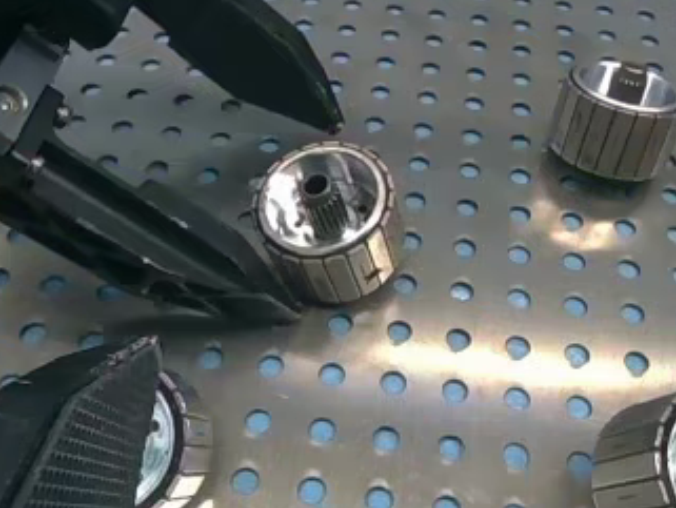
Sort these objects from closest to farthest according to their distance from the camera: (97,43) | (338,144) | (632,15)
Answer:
(97,43) → (338,144) → (632,15)

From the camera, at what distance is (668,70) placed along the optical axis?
298 millimetres

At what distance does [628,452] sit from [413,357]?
0.200 feet

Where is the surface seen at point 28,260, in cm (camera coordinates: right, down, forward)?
(-8.5, 0.2, 23.0)

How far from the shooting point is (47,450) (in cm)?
7.1

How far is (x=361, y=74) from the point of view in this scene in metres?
0.29

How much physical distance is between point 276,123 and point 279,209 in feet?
0.20

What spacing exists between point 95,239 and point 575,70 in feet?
0.49

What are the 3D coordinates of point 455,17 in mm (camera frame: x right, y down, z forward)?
(44, -87, 310)

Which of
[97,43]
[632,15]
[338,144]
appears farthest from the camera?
[632,15]

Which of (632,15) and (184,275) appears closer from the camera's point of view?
(184,275)

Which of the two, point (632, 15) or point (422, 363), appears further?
point (632, 15)

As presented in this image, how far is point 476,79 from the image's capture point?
0.29 metres

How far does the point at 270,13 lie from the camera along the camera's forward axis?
0.25 metres

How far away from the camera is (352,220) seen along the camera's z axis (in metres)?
0.22

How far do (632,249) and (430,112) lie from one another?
0.08m

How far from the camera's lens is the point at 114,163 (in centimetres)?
25.7

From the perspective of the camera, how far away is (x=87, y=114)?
0.27 meters

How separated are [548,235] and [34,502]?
20.0 cm

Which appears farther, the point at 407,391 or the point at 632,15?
the point at 632,15

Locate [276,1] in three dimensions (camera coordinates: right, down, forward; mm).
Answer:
(-23, -94, 311)

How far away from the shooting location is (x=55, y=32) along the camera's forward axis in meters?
0.18

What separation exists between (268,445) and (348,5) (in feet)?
0.60
